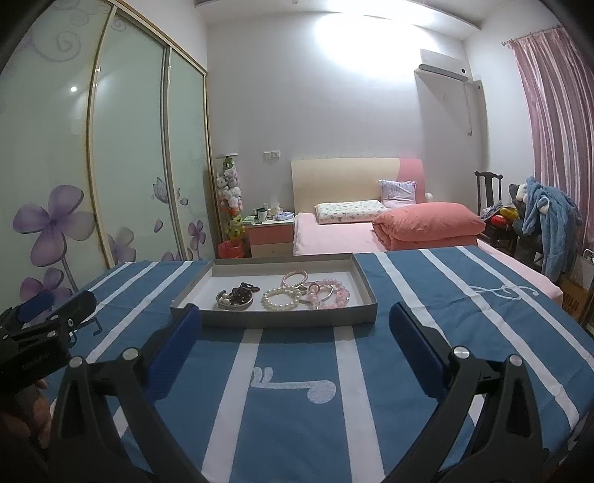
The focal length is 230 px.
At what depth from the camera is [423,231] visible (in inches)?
45.45

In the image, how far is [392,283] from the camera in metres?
0.407

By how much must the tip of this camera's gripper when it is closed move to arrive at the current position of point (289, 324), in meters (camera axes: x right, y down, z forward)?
(-0.010, 0.080, 0.180)

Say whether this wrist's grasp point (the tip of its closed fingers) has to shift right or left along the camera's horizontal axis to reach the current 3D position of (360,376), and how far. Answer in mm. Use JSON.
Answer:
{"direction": "right", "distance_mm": 71}

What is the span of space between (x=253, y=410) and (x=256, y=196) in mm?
2325

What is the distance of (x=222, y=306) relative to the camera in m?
0.361

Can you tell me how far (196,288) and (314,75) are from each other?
247.5 centimetres

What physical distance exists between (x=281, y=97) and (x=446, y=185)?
2.160 m

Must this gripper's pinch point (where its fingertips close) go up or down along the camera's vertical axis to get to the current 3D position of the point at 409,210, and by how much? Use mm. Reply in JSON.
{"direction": "up", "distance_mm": 239}

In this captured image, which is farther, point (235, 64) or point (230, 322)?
point (235, 64)

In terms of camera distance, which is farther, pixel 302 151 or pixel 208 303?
pixel 302 151

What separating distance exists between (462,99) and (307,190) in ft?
8.073

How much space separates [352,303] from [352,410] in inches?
7.84

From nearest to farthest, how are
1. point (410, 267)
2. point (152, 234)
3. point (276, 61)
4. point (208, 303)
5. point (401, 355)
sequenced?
point (401, 355), point (208, 303), point (410, 267), point (152, 234), point (276, 61)

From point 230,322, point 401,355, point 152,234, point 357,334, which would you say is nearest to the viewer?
point 401,355

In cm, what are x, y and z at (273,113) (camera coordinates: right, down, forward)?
(-23.2, -135.0, 211.9)

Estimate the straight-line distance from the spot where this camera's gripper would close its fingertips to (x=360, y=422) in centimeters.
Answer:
15.2

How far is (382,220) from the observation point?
1.464 meters

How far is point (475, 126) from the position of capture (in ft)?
6.589

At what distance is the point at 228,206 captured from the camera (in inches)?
87.63

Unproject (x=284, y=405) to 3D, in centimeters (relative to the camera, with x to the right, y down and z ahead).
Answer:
(-1.2, 16.8, 19.1)

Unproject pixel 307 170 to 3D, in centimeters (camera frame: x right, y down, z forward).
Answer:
(12.2, -72.9, 223.8)

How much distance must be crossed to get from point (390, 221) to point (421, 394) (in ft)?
4.069

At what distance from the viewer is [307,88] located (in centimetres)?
202.2

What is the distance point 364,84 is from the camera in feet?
6.494

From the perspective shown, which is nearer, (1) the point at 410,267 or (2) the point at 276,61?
(1) the point at 410,267

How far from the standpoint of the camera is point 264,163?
228.0 cm
